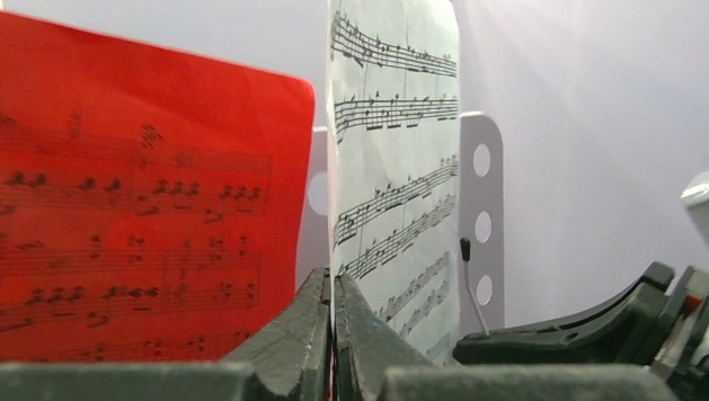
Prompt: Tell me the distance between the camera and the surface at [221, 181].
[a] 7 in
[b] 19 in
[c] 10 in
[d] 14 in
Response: [a]

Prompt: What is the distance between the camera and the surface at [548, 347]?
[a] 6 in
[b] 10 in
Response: [b]

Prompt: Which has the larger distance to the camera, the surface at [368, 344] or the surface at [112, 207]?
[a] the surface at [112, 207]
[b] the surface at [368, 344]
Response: [a]

